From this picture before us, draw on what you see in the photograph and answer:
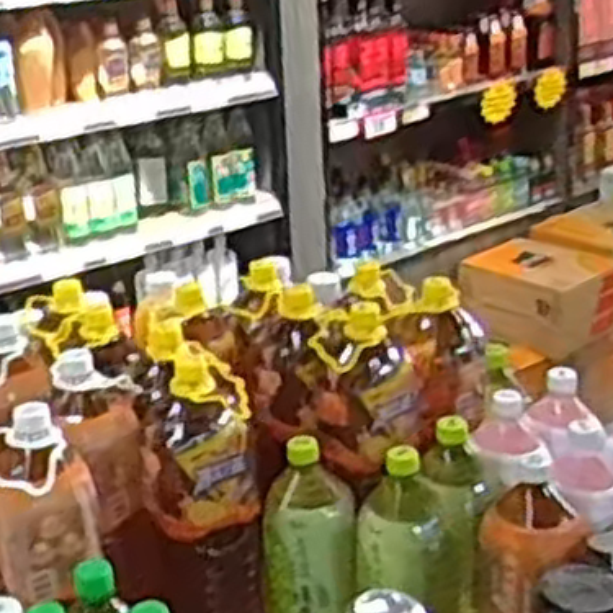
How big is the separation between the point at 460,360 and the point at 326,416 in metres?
0.180

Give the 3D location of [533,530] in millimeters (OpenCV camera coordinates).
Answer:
(216, 213, 1122)

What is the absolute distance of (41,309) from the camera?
1.366m

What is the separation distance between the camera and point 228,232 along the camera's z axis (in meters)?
2.974

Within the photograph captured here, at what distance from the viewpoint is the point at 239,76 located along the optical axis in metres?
2.884

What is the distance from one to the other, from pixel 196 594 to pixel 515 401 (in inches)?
15.21

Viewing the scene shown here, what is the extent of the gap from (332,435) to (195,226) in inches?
69.70

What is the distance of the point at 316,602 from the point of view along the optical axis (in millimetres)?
1207

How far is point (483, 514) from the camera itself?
3.840 ft

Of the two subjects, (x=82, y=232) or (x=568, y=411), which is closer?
(x=568, y=411)

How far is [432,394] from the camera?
130.6cm

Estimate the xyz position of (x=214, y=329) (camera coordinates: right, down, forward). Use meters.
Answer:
(-0.104, 0.026, 1.332)

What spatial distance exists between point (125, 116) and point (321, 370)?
1.616 meters

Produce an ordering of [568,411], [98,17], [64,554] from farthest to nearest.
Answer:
[98,17] > [568,411] > [64,554]

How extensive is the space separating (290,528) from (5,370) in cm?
33.8

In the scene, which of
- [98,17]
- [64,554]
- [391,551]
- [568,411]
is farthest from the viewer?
[98,17]

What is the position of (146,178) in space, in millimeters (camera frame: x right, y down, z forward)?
(-394, -313, 2872)

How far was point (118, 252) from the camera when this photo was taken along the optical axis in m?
2.811

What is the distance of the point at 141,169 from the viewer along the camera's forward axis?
286.5 centimetres

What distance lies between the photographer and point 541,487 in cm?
112.8

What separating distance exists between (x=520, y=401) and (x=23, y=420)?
0.520 meters

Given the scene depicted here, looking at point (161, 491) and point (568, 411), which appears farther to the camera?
point (568, 411)

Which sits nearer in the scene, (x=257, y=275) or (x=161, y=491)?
(x=161, y=491)
